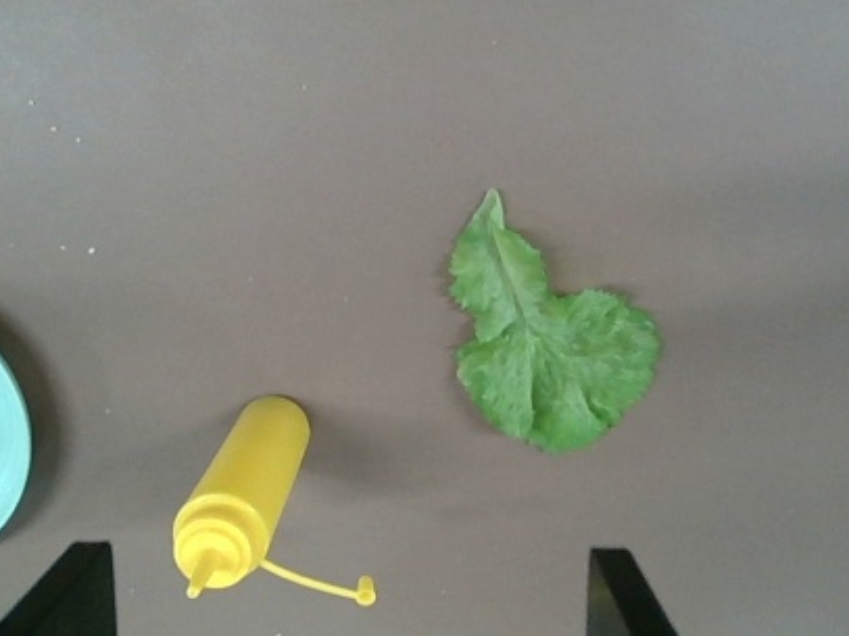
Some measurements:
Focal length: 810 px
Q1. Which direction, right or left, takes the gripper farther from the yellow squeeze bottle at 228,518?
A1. Right

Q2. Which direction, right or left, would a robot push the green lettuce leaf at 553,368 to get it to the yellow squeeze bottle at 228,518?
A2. Left

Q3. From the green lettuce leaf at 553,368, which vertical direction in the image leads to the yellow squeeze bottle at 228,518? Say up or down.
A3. Down

